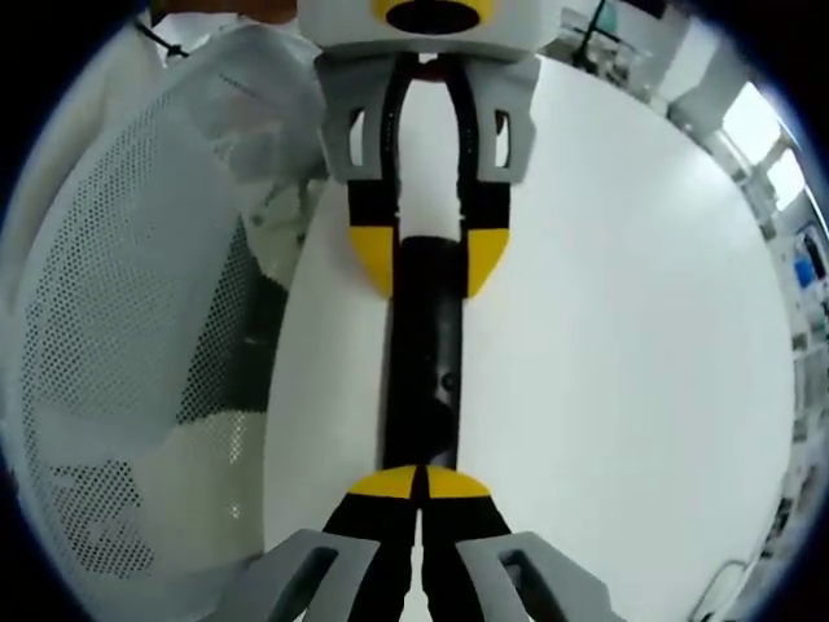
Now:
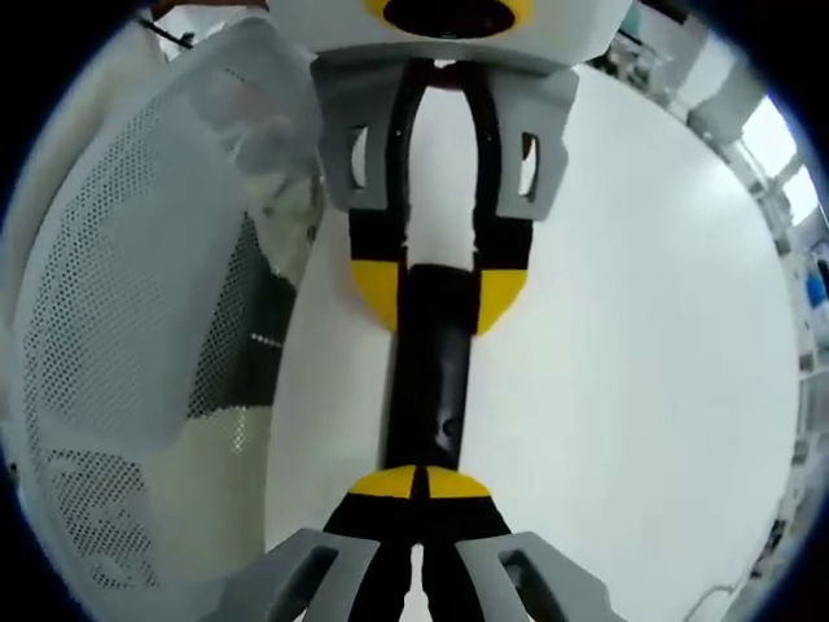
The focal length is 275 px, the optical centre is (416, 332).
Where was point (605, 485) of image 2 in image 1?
[609, 447]
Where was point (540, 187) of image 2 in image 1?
[514, 155]
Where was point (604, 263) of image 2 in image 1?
[586, 235]
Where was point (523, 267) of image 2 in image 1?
[505, 226]
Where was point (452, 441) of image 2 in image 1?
[452, 397]
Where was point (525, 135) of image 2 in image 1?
[497, 113]
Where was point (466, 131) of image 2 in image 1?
[450, 123]
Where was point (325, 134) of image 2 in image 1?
[327, 113]
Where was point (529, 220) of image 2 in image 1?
[506, 184]
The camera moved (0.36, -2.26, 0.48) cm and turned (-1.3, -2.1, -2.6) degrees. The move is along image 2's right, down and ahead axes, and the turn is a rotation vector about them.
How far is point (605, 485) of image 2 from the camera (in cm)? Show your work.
In image 1: (609, 447)
Lens distortion: too large to triangulate
Estimated depth ≈ 12.8 cm
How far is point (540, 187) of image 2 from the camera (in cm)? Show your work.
In image 1: (514, 155)
Lens distortion: too large to triangulate
Estimated depth ≈ 8.8 cm
